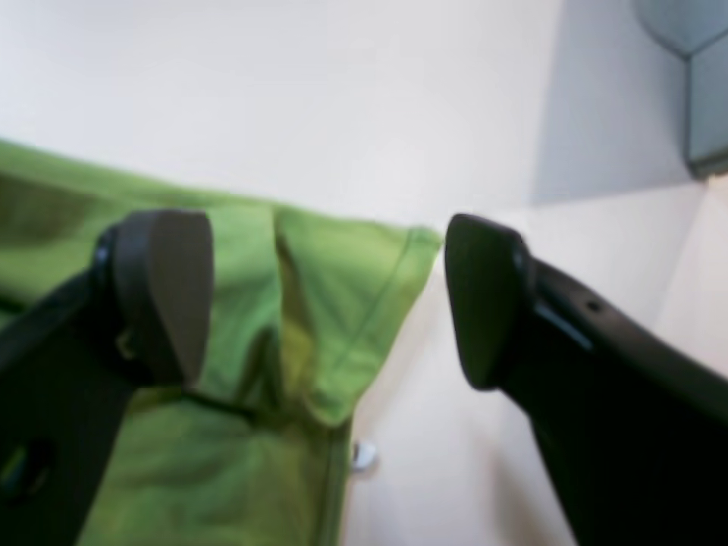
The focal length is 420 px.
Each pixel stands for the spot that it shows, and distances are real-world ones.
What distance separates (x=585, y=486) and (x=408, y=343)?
0.482 feet

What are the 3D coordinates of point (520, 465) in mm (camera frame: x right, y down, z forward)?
(81, 101, 225)

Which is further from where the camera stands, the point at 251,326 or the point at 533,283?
the point at 251,326

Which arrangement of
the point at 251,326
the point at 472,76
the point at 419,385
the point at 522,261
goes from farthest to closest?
the point at 472,76 → the point at 419,385 → the point at 251,326 → the point at 522,261

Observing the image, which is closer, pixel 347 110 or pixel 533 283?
pixel 533 283

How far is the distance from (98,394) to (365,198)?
170mm

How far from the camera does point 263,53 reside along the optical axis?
0.215 metres

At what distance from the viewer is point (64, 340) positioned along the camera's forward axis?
0.062m

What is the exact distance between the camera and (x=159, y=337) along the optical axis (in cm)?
7.4

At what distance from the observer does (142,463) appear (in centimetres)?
15.8

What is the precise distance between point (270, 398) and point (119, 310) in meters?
0.116

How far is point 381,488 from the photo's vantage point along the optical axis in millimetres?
193

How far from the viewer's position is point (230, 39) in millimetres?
209

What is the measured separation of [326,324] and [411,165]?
0.109 metres

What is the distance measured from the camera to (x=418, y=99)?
249 mm

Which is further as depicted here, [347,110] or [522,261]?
[347,110]

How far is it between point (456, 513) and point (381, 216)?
5.96 inches

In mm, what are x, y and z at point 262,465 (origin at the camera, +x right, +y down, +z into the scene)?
(-44, 82, 174)

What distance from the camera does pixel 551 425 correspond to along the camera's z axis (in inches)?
2.90

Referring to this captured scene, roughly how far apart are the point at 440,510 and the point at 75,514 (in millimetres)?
178

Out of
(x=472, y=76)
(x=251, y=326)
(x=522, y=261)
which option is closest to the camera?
(x=522, y=261)

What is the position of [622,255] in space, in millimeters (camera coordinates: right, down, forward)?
(170, -11, 289)

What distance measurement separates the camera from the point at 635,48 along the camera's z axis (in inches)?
13.55
